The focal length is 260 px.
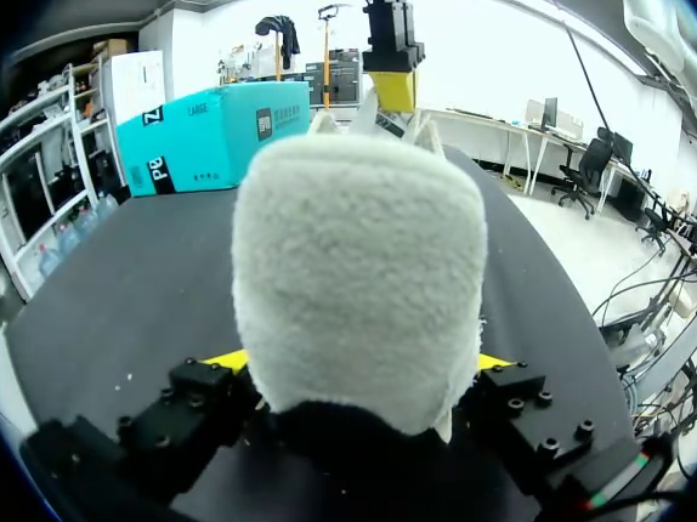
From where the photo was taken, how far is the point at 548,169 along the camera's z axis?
8.261 ft

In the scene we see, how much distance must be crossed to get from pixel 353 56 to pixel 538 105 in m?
2.279

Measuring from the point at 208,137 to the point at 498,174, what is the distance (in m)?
3.361

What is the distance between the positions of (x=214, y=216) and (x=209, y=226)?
0.078 feet

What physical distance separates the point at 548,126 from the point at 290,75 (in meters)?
2.991

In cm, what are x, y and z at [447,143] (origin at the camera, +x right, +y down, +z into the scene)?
(121.0, -144.3, 274.6)

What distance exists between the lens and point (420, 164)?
4.5cm

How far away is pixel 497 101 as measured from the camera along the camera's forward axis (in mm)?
2226

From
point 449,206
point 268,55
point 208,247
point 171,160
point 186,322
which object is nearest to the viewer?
point 449,206

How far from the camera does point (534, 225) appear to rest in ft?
5.824

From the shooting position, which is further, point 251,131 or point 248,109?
point 251,131

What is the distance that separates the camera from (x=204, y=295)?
6.81 inches

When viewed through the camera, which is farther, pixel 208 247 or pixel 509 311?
pixel 208 247

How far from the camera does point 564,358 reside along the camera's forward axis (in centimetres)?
11.7

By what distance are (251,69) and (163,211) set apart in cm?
318.5

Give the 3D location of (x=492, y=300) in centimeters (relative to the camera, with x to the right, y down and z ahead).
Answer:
(10.5, 2.9, 16.5)

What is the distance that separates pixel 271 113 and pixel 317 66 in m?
2.504

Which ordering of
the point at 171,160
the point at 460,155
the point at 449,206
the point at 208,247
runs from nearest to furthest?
the point at 449,206 → the point at 208,247 → the point at 171,160 → the point at 460,155

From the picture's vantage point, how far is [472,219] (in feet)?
0.156

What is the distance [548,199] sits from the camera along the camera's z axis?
2245 mm

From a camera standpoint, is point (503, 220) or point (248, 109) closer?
point (503, 220)

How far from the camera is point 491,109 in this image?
231.3 centimetres

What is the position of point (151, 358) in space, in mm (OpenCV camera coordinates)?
(-133, 66, 124)
